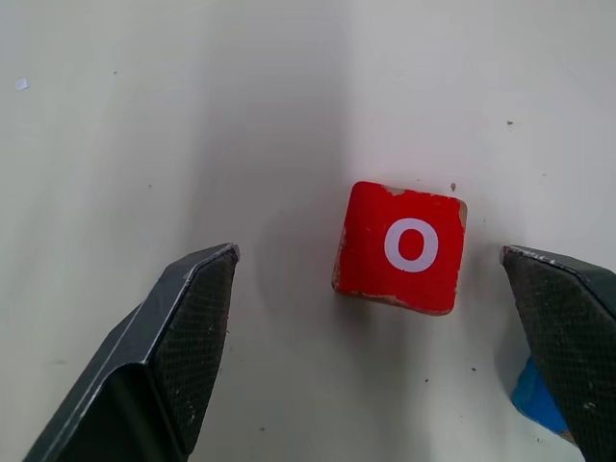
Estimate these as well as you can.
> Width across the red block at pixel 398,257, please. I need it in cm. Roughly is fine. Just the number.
3
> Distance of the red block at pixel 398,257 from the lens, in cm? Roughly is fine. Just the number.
10
